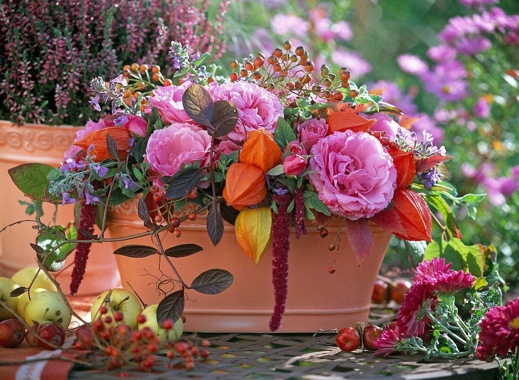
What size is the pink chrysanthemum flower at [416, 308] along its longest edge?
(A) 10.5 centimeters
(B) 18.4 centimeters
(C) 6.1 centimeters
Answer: C
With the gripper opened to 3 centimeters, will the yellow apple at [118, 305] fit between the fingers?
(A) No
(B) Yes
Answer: A
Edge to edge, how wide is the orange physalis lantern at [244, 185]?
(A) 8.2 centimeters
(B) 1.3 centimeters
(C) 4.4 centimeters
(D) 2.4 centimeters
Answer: C
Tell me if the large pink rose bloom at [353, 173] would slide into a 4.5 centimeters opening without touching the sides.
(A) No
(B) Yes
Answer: A
